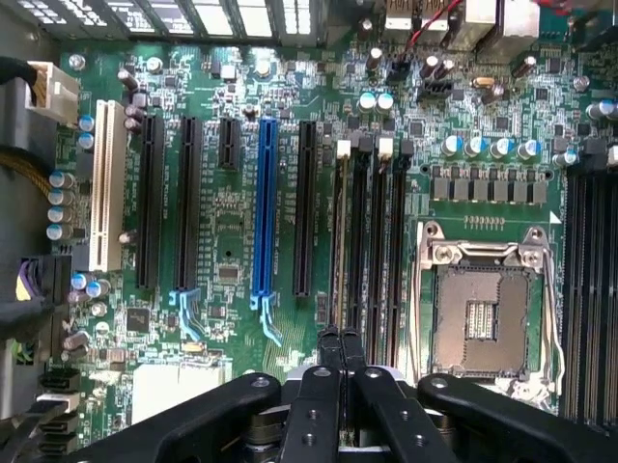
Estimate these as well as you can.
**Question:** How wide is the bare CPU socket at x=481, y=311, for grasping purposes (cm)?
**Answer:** Roughly 4.7 cm

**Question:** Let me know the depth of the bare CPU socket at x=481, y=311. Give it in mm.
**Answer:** Roughly 199 mm

